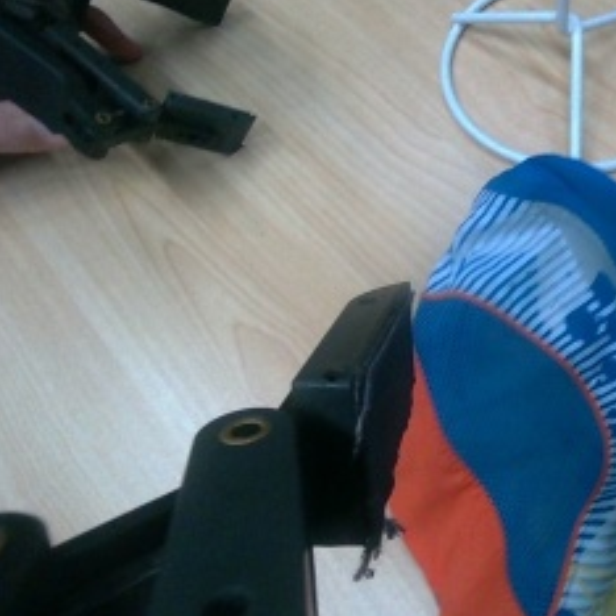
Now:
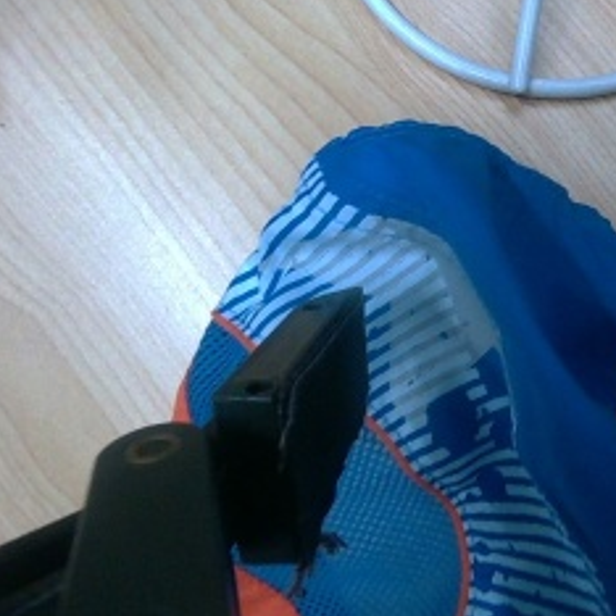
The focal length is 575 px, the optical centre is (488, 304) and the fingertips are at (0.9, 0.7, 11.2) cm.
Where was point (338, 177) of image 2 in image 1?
[504, 185]
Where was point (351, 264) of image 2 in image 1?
[511, 240]
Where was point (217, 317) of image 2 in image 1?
[424, 295]
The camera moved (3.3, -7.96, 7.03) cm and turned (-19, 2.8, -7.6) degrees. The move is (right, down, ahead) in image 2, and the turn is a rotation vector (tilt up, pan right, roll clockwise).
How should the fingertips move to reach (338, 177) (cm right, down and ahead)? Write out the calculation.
Match in image 1: (504, 185)
Lens distortion: small
Without the rotation = (504, 185) rotated by (19, -2.8, 7.6) degrees = (508, -35)
Parallax in y = -35 − 177 = -212 px
Pixels from centre = -35 − 304 = -339 px
Depth = (focal length × move down − pixels from centre × move ahead) / parallax = (575 × (-7.96) − (-339) × 7.03) / (-212) = (-4577 − (-2383.17)) / (-212) = -2193.83 / (-212) = 10.3 cm
Right of the camera = (x − centre x) × depth / focal length = (338 − 488) × 10.3 / 575 = -2.7 cm
Down from the camera = (y − centre y) × depth / focal length = (177 − 304) × 10.3 / 575 = -2.3 cm
From the fingertips = (right, down, depth) − fingertips = (-2.7, -2.3, 10.3) − (0.9, 0.7, 11.2) = (-3.6, -3.0, -0.9) cm
If I closed now, would that point be between the fingertips? no
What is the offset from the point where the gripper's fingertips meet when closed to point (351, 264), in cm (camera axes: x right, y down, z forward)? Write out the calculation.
Match in image 1: (511, 240)
Lens distortion: small
Without the rotation = (511, 240) rotated by (19, -2.8, 7.6) degrees = (506, 35)
Parallax in y = 35 − 264 = -229 px
Pixels from centre = 35 − 304 = -269 px
Depth = (focal length × move down − pixels from centre × move ahead) / parallax = (575 × (-7.96) − (-269) × 7.03) / (-229) = (-4577 − (-1891.07)) / (-229) = -2685.93 / (-229) = 11.7 cm
Right of the camera = (x − centre x) × depth / focal length = (351 − 488) × 11.7 / 575 = -2.8 cm
Down from the camera = (y − centre y) × depth / focal length = (264 − 304) × 11.7 / 575 = -0.8 cm
From the fingertips = (right, down, depth) − fingertips = (-2.8, -0.8, 11.7) − (0.9, 0.7, 11.2) = (-3.7, -1.5, 0.5) cm
If I closed now, would that point be between the fingertips? maybe
